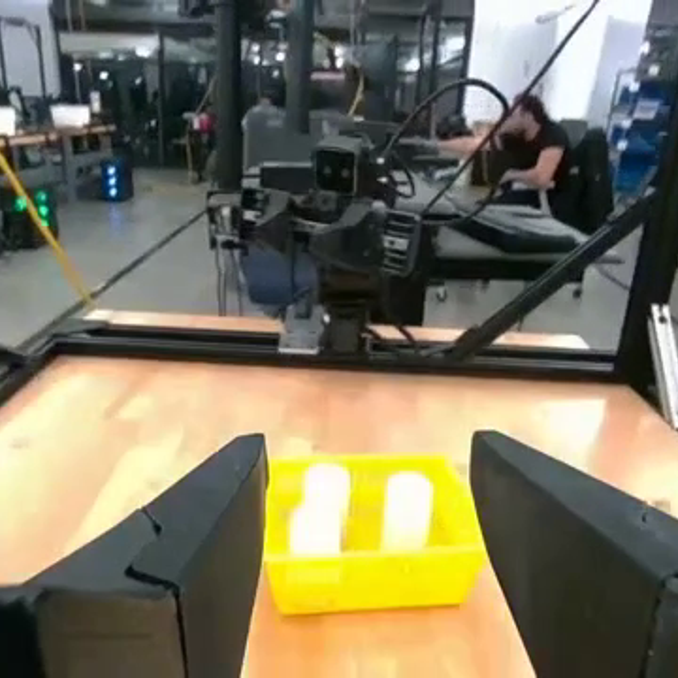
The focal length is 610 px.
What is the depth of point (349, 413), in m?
0.66
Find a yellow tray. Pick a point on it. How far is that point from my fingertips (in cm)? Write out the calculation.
Where the fingertips would meet: at (370, 451), depth ≈ 11.0 cm
Yellow tray: at (370, 569), depth ≈ 37.0 cm
Ahead = object depth − fingertip depth = 37.0 − 11.0 = 26.0 cm
Right of the fingertips ≈ 2.4 cm
Down from the fingertips ≈ 11.7 cm
Total distance = √(ahead² + right² + down²) = √(26.0² + 2.4² + 11.7²) = 28.6 cm
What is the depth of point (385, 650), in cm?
37.1
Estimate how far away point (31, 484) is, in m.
0.51
